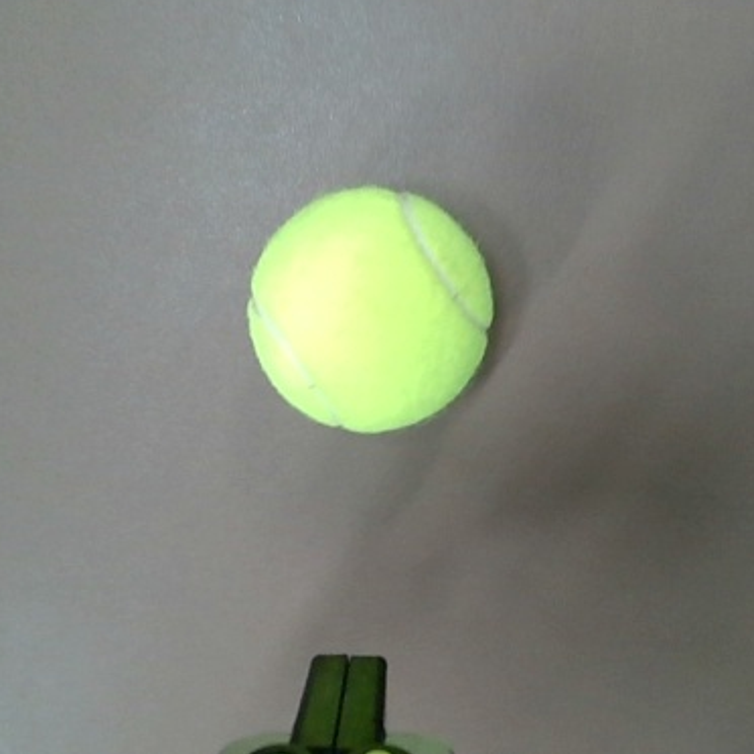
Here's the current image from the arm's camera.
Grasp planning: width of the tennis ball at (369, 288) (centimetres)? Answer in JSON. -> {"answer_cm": 5.4}
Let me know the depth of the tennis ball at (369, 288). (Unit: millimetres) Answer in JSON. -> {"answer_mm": 165}
